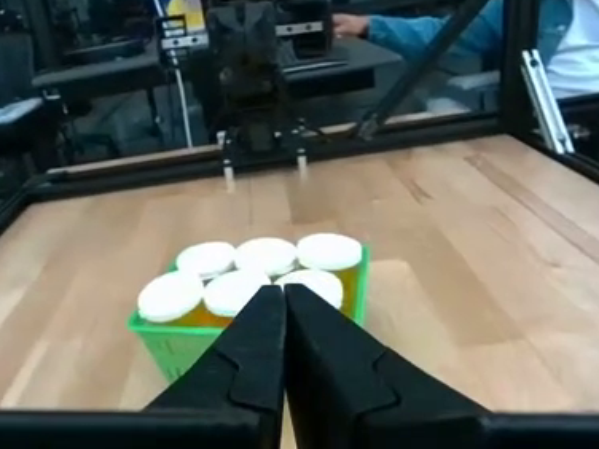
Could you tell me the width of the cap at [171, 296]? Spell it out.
four centimetres
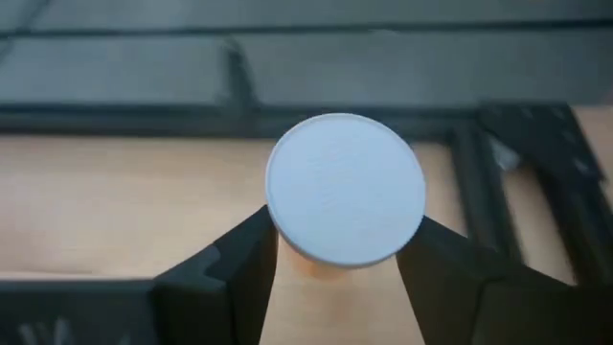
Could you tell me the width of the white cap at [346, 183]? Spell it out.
four centimetres
